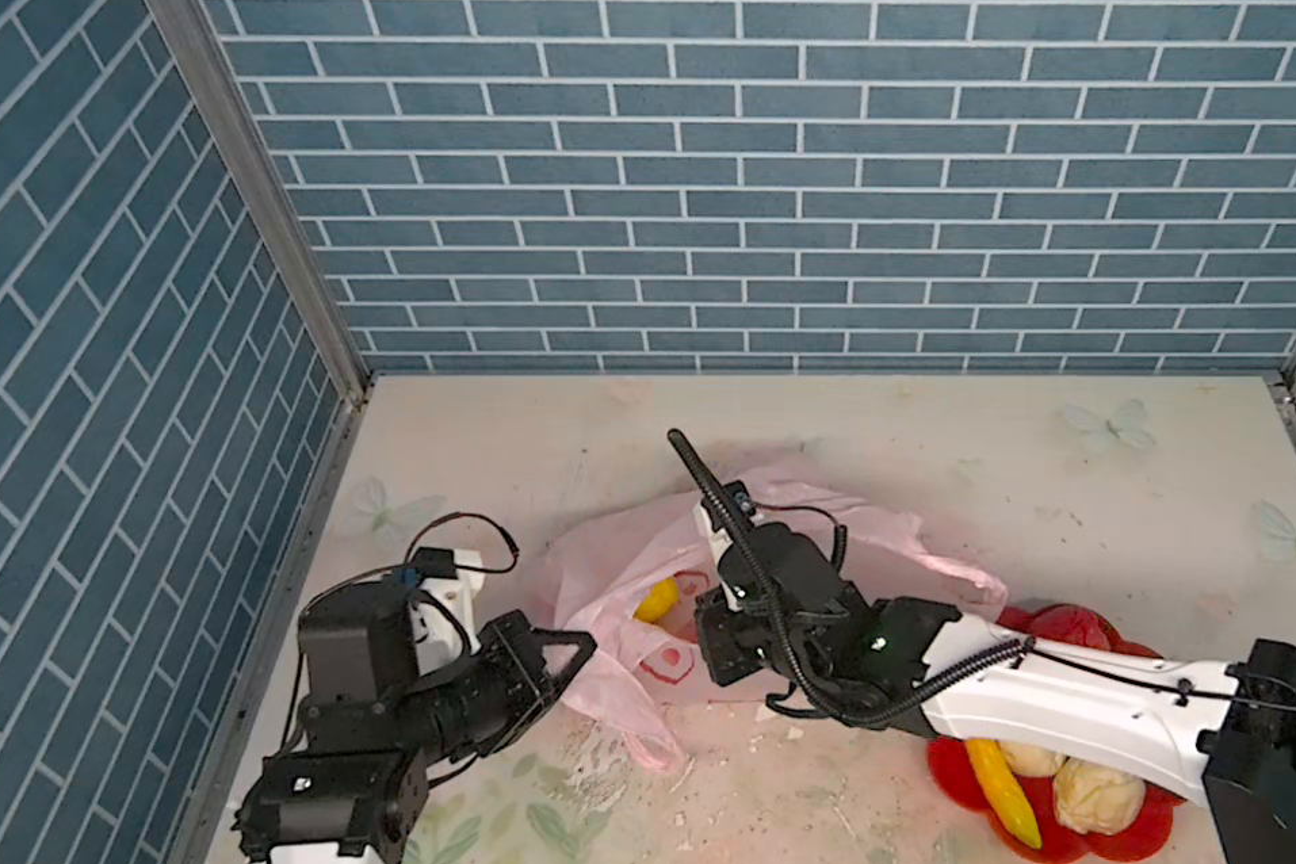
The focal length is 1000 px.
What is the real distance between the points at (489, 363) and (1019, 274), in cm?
66.0
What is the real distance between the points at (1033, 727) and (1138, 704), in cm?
6.9
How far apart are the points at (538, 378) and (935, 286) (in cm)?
50.0
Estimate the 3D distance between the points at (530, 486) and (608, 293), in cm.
24.7
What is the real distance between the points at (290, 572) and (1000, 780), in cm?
79.4
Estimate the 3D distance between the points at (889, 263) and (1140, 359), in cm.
36.9
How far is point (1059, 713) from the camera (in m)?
0.543
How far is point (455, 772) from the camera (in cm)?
65.5
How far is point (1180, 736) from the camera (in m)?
0.498
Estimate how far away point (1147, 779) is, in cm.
52.3
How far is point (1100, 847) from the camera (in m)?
0.846
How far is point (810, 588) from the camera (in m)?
0.647
